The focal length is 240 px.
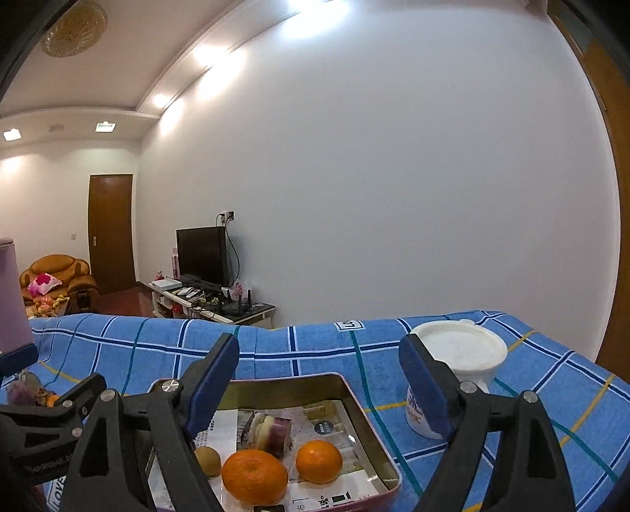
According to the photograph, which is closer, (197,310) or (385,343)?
(385,343)

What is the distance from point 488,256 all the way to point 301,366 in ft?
3.198

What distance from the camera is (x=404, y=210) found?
3.449 feet

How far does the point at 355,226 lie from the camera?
3.942ft

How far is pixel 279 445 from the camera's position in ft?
0.528

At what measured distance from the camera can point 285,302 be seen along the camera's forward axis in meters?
1.527

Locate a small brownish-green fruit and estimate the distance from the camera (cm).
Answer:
[208,461], 13.2 cm

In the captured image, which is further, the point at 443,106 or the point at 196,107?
the point at 196,107

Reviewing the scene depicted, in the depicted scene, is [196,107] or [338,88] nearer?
[338,88]

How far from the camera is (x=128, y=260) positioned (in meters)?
3.322

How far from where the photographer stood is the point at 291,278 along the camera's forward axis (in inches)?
57.99

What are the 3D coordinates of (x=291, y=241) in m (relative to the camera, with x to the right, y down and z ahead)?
(-0.156, -0.179, 1.436)

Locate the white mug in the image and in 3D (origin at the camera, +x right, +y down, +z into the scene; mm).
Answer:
(459, 366), at (107, 72, 151)

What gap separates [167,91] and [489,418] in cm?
368.0

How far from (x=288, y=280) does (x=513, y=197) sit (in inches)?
51.82

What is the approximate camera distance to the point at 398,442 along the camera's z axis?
0.595 feet

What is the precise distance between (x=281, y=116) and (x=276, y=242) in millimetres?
858

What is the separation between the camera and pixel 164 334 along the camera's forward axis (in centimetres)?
28.1

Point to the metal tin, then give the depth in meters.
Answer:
[354,398], 0.192 meters

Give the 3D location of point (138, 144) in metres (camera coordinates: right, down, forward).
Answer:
(-3.321, -2.348, 3.069)
